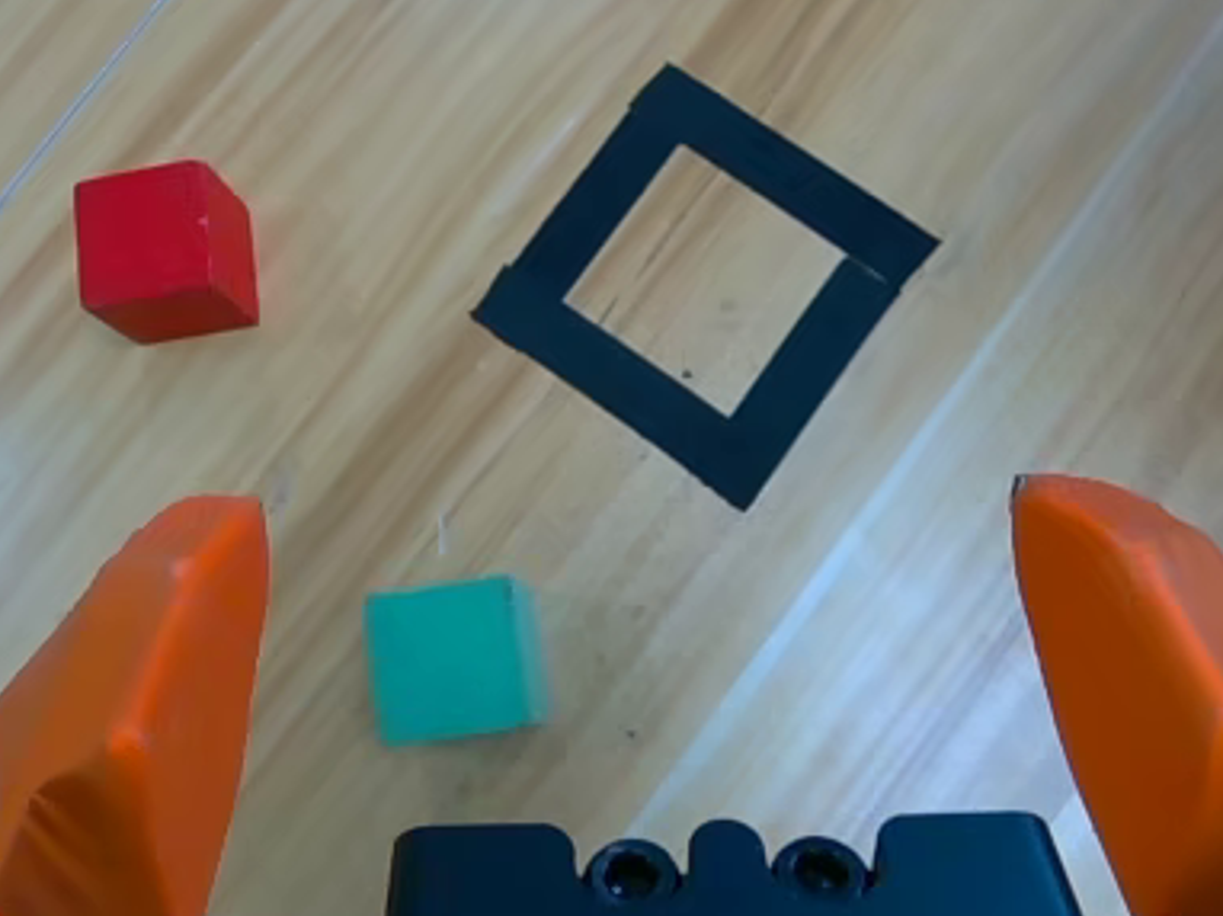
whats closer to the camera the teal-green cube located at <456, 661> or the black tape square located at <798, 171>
teal-green cube
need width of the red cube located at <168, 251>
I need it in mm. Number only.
52
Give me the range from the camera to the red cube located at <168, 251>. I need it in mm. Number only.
361
